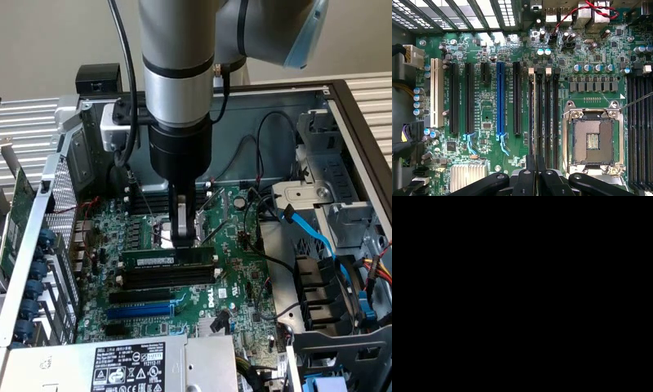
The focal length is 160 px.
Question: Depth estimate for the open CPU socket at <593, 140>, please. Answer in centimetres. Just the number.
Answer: 20.3

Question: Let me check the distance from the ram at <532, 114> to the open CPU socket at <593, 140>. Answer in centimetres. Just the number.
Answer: 8.4

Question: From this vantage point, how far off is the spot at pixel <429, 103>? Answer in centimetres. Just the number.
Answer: 21.1

